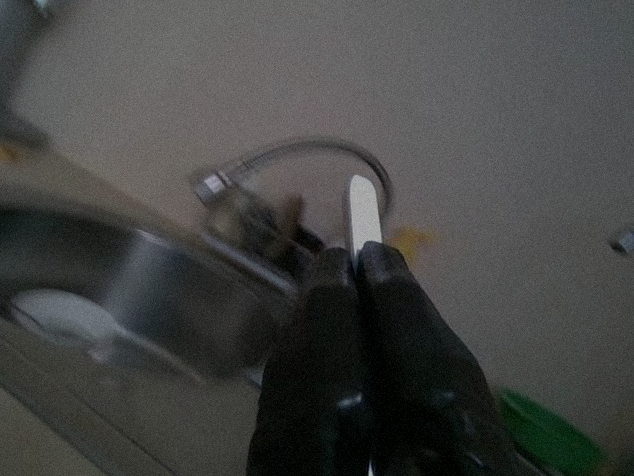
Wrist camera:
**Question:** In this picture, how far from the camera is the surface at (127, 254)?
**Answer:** roughly 0.590 meters

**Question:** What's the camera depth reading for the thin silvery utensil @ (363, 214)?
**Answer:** roughly 0.106 meters

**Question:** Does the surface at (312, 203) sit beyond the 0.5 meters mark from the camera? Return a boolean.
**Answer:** true

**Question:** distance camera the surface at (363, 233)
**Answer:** roughly 0.101 meters

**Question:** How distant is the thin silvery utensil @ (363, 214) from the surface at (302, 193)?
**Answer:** roughly 0.587 meters

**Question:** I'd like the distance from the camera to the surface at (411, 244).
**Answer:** roughly 0.622 meters

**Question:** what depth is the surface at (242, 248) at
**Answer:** roughly 0.653 meters

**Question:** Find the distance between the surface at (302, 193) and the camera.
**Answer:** roughly 0.689 meters

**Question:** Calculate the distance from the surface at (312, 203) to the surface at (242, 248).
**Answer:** roughly 0.140 meters

